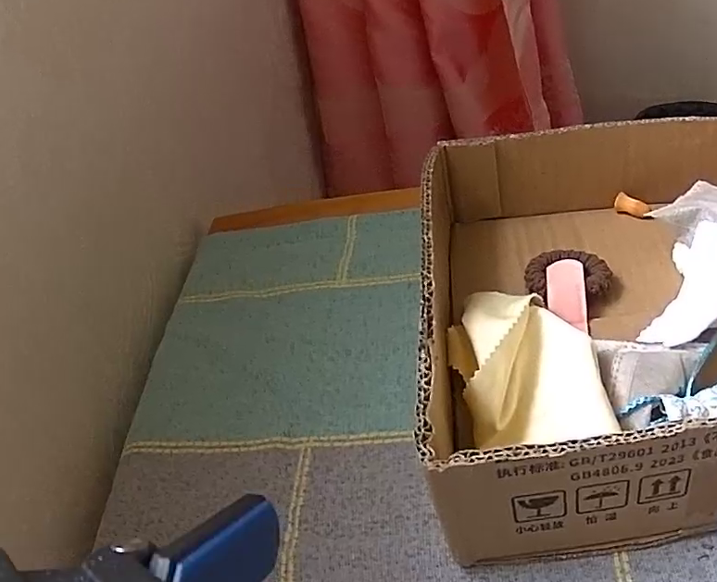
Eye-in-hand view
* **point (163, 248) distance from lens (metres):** 0.477
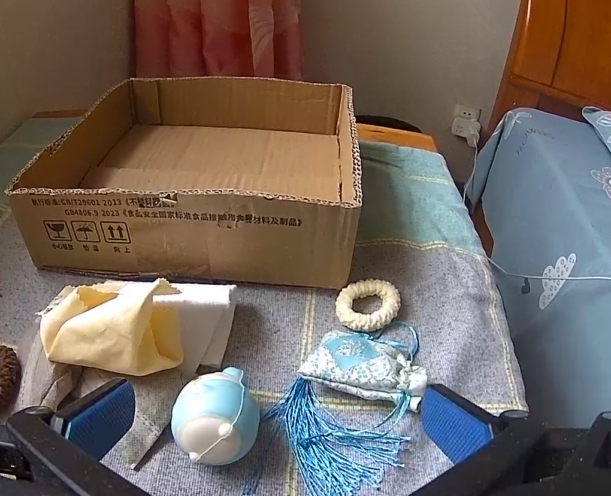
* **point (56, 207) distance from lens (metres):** 0.274
